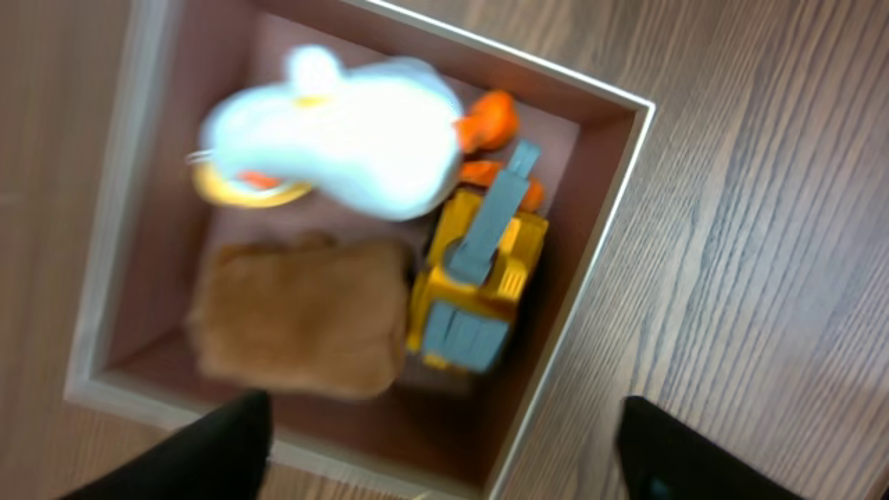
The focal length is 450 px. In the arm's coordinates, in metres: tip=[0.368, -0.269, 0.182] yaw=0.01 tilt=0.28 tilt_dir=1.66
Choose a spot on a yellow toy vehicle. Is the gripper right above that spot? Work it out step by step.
Yellow toy vehicle: pixel (486, 247)
Spot straight below the gripper: (451, 282)
Offset right in the picture ≈ 0.016 m
Offset up in the picture ≈ 0.018 m
Picture right, in the arm's axes = (cos(yaw), sin(yaw)) = (cos(0.01), sin(0.01)) = (1.000, 0.010)
Picture up, in the arm's axes = (-sin(yaw), cos(yaw)) = (-0.010, 1.000)
Move = offset right × picture right + offset up × picture up = 0.016 × (1.000, 0.010) + 0.018 × (-0.010, 1.000) = (0.016, 0.018) m
New position = tip + move = (0.368, -0.269) + (0.016, 0.018) = (0.384, -0.251) m
Distance to move = √(0.016² + 0.018²) = 0.024 m
Lined up (within 0.02 m)? 0.024 ≥ 0.02, so no
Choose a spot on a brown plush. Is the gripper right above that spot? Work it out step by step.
Brown plush: pixel (297, 318)
Spot straight below the gripper: (451, 282)
Offset right in the picture ≈ -0.068 m
Offset up in the picture ≈ -0.015 m
Picture right, in the arm's axes = (cos(yaw), sin(yaw)) = (cos(0.01), sin(0.01)) = (1.000, 0.010)
Picture up, in the arm's axes = (-sin(yaw), cos(yaw)) = (-0.010, 1.000)
Move = offset right × picture right + offset up × picture up = -0.068 × (1.000, 0.010) + (-0.015) × (-0.010, 1.000) = (-0.068, -0.016) m
New position = tip + move = (0.368, -0.269) + (-0.068, -0.016) = (0.300, -0.285) m
Distance to move = √((-0.068)² + (-0.016)²) = 0.070 m
Lined up (within 0.02 m)? 0.070 ≥ 0.02, so no
